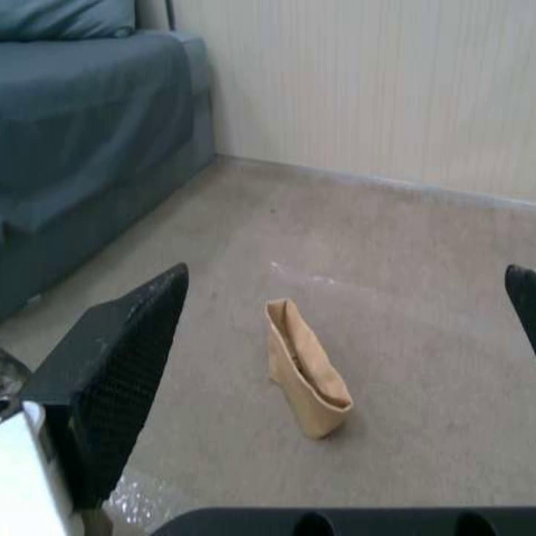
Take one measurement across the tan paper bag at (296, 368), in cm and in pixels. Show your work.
Physical size ≈ 9.2 cm
Edges: (276, 381), (325, 351)
Apparent size = √((325 − 276)² + (381 − 351)²) = 57 px
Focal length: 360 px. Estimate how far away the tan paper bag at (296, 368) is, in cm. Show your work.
Depth = focal length × physical size ÷ apparent size = 360 × 9.2 ÷ 57 = 58.1 cm
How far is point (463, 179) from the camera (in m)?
1.05
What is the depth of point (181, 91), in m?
1.01
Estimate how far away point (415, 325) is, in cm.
68.3
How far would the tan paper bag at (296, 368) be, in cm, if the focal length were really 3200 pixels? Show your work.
Depth = focal length × physical size ÷ apparent size = 3200 × 9.2 ÷ 57 = 516.5 cm
